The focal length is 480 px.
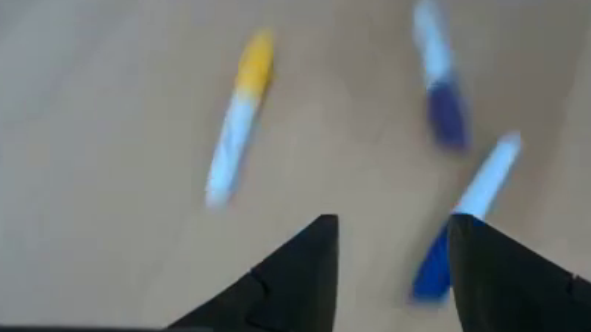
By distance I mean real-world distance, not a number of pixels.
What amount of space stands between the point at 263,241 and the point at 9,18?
0.18m

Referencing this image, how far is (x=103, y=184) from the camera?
213 mm

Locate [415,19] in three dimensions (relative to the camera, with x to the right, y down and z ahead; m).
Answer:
(0.065, -0.079, 0.251)

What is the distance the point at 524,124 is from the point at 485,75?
1.25 inches

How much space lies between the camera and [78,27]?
249mm

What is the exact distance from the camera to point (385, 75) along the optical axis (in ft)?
0.77

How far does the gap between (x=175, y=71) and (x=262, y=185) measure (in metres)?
0.07

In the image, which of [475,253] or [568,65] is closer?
[475,253]

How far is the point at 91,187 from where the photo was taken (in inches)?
8.40

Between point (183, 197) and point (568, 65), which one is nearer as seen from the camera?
point (183, 197)

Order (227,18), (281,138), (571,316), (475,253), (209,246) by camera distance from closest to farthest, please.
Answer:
(571,316), (475,253), (209,246), (281,138), (227,18)

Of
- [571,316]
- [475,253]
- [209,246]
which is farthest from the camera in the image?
[209,246]

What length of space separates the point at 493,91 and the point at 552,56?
43 mm

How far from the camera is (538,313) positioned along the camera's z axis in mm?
62

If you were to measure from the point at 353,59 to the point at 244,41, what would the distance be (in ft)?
0.18

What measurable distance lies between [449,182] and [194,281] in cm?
11.7

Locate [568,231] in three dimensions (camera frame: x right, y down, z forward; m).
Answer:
(0.121, 0.029, 0.201)

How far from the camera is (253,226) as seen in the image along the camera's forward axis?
204mm

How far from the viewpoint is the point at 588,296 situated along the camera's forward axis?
0.06 m

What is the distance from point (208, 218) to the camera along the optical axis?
0.678 feet

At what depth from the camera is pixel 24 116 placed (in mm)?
228

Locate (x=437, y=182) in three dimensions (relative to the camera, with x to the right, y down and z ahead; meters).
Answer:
(0.064, 0.008, 0.211)

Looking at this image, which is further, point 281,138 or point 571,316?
point 281,138
